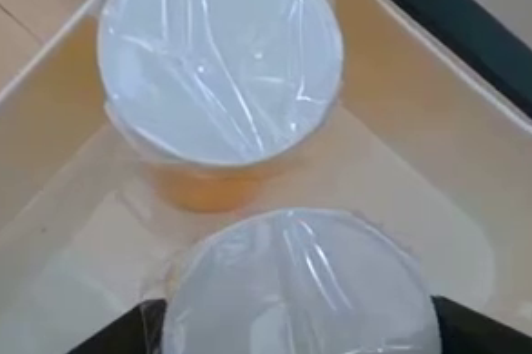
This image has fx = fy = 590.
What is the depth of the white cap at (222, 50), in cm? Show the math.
Real size ≈ 4.3 cm
Endpoints: (98, 50), (342, 50)
Apparent size = 342 - 98 = 244 px
Depth = focal length * real size / apparent size = 590 * 4.3 / 244 = 10.4 cm
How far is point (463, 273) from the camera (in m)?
0.171
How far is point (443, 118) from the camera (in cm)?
14.2
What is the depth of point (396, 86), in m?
0.144
